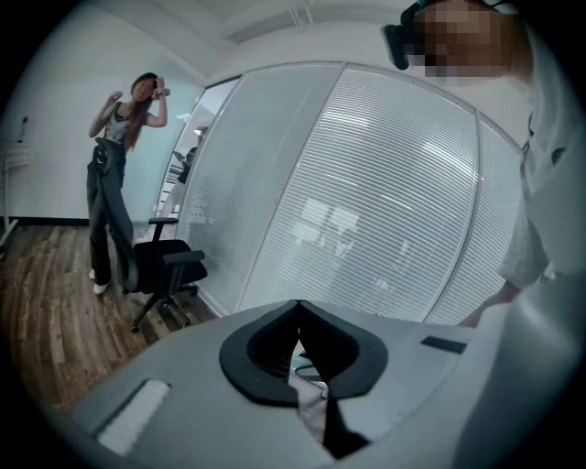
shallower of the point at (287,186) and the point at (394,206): the point at (394,206)
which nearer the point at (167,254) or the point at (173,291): the point at (173,291)
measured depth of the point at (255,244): 36 in
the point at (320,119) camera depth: 30 in
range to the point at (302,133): 31 in
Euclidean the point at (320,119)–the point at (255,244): 37 in
